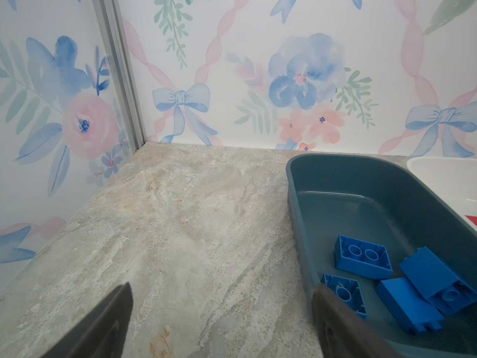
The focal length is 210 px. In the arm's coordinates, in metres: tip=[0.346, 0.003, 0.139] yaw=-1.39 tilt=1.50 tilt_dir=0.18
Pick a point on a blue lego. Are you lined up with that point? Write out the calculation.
Blue lego: pixel (442, 288)
Going straight down, the gripper lands: below the picture
Offset right in the picture ≈ 0.196 m
Offset up in the picture ≈ 0.056 m
Picture right, in the arm's axes = (cos(yaw), sin(yaw)) = (cos(-1.39), sin(-1.39)) = (0.180, -0.984)
Picture up, in the arm's axes = (-sin(yaw), cos(yaw)) = (0.984, 0.180)
Move = offset right * picture right + offset up * picture up = 0.196 * (0.180, -0.984) + 0.056 * (0.984, 0.180) = (0.090, -0.183) m
New position = tip + move = (0.346, 0.003) + (0.090, -0.183) = (0.436, -0.180) m
Length of the move = sqrt(0.090^2 + (-0.183)^2) = 0.204 m
Lined up (within 0.02 m)? 0.204 >= 0.02, so no
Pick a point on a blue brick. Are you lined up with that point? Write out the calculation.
Blue brick: pixel (417, 316)
Going straight down, the gripper lands: below the picture
Offset right in the picture ≈ 0.176 m
Offset up in the picture ≈ 0.044 m
Picture right, in the arm's axes = (cos(yaw), sin(yaw)) = (cos(-1.39), sin(-1.39)) = (0.180, -0.984)
Picture up, in the arm's axes = (-sin(yaw), cos(yaw)) = (0.984, 0.180)
Move = offset right * picture right + offset up * picture up = 0.176 * (0.180, -0.984) + 0.044 * (0.984, 0.180) = (0.075, -0.165) m
New position = tip + move = (0.346, 0.003) + (0.075, -0.165) = (0.421, -0.162) m
Length of the move = sqrt(0.075^2 + (-0.165)^2) = 0.181 m
Lined up (within 0.02 m)? 0.181 >= 0.02, so no
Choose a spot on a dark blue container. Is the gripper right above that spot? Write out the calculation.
Dark blue container: pixel (354, 196)
Going straight down, the gripper lands: below the picture
Offset right in the picture ≈ 0.213 m
Offset up in the picture ≈ 0.214 m
Picture right, in the arm's axes = (cos(yaw), sin(yaw)) = (cos(-1.39), sin(-1.39)) = (0.180, -0.984)
Picture up, in the arm's axes = (-sin(yaw), cos(yaw)) = (0.984, 0.180)
Move = offset right * picture right + offset up * picture up = 0.213 * (0.180, -0.984) + 0.214 * (0.984, 0.180) = (0.249, -0.171) m
New position = tip + move = (0.346, 0.003) + (0.249, -0.171) = (0.595, -0.168) m
Length of the move = sqrt(0.249^2 + (-0.171)^2) = 0.302 m
Lined up (within 0.02 m)? 0.302 >= 0.02, so no
